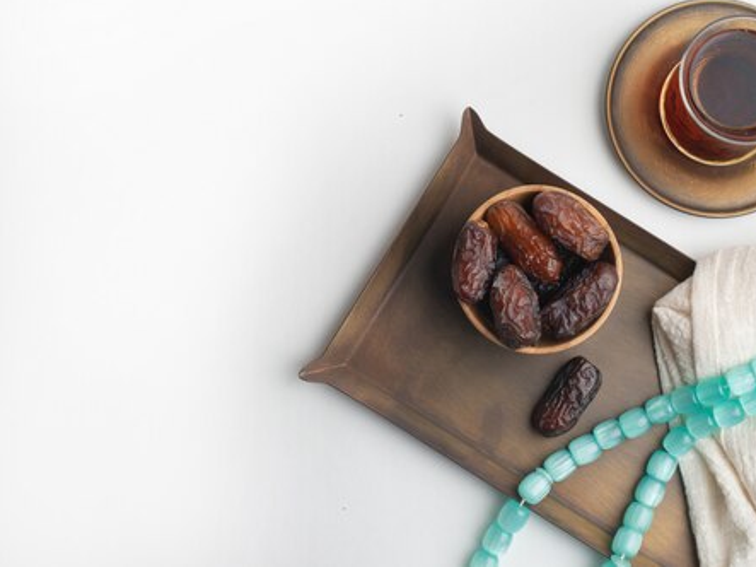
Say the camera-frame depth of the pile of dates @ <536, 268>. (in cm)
About 69.5 centimeters
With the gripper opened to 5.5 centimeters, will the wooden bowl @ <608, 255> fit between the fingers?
No
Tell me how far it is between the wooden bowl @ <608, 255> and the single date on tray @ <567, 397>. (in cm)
About 7.7 centimeters
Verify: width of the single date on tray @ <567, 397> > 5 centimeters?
No
